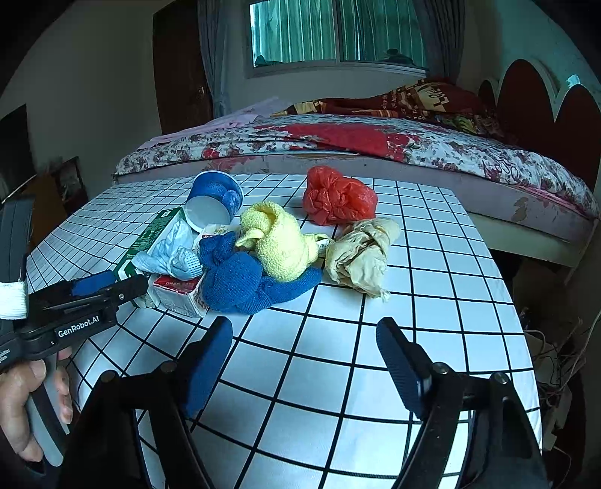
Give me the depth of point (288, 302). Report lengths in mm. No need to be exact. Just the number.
199
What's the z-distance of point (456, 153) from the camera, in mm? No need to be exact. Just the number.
405
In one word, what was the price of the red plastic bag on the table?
Unknown
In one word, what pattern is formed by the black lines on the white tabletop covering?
Grid
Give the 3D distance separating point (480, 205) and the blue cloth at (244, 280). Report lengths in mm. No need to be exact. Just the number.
571
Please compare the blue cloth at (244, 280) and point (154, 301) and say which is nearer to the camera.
blue cloth at (244, 280)
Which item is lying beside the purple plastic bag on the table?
The plastic bag on the table is red rather than purple, and a crumpled beige cloth lies beside it.
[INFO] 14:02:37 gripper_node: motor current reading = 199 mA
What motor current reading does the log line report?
The log line reports a motor current reading of 199 mA.
